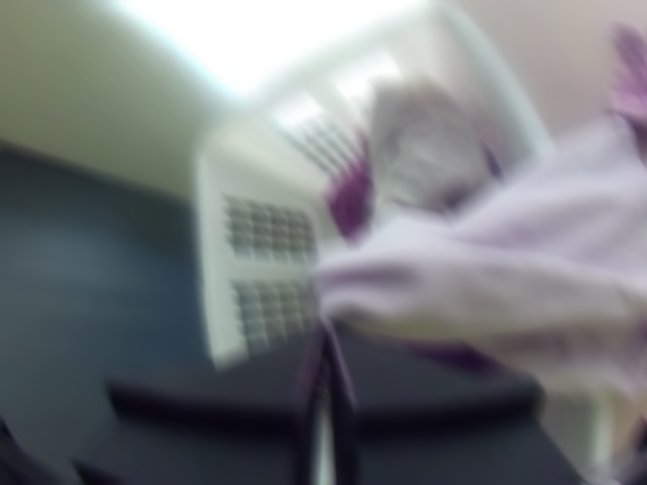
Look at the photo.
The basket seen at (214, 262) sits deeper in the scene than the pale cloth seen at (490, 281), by 28 cm.
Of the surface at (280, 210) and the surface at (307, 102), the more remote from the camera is the surface at (280, 210).
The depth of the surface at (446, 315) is 11 cm.
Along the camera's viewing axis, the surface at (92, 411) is 58 cm out.
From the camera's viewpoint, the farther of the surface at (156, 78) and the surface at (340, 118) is the surface at (156, 78).
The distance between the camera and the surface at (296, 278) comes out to 52 cm.
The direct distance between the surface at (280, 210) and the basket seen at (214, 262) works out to 17 cm.
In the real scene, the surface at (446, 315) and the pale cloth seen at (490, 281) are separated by 2 cm, point to point.
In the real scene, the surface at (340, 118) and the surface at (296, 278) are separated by 26 cm, point to point.
